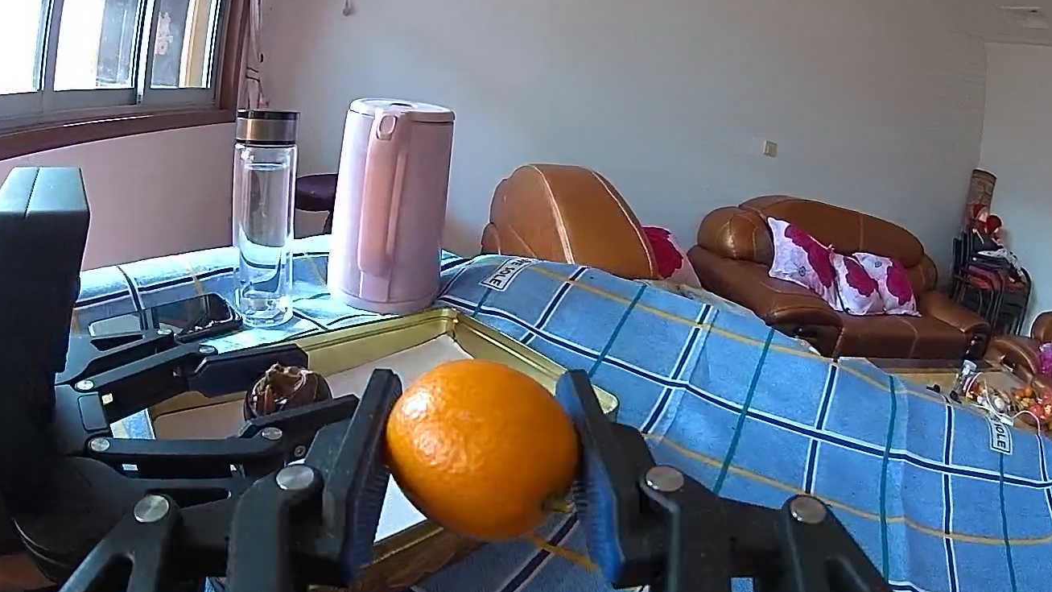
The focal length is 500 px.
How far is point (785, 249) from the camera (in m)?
2.150
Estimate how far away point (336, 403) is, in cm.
18.2
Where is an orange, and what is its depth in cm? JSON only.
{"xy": [480, 440], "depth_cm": 8.4}
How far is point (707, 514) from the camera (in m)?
0.062
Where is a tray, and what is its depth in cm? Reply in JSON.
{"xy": [418, 549], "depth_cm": 20.8}
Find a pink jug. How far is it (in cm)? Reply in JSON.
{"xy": [395, 157], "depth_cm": 45.4}
